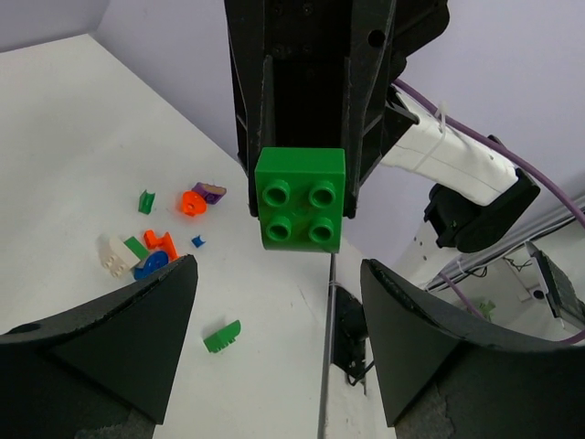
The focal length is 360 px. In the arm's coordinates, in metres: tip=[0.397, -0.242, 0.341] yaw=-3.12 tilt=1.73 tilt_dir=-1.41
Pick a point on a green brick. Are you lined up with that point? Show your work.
Green brick: pixel (299, 180)
Where the gripper would land if it went straight down: (277, 264)
Gap right in the image ~ -0.020 m (measured parallel to the ground, though from here the point appears right of the landing spot)
Gap up in the image ~ 0.000 m
Image right, in the arm's axes = (cos(yaw), sin(yaw)) = (cos(-3.12), sin(-3.12)) = (-1.000, -0.022)
Image up, in the arm's axes = (-sin(yaw), cos(yaw)) = (0.022, -1.000)
Move = gap right * image right + gap up * image up = -0.020 * (-1.000, -0.022) + 0.000 * (0.022, -1.000) = (0.020, 0.000) m
Goal = tip + move = (0.397, -0.242) + (0.020, 0.000) = (0.417, -0.242) m
Distance to move = sqrt(0.020**2 + 0.000**2) = 0.02000 m
Lined up (within 0.02 m)? 0.02000 >= 0.02, so no
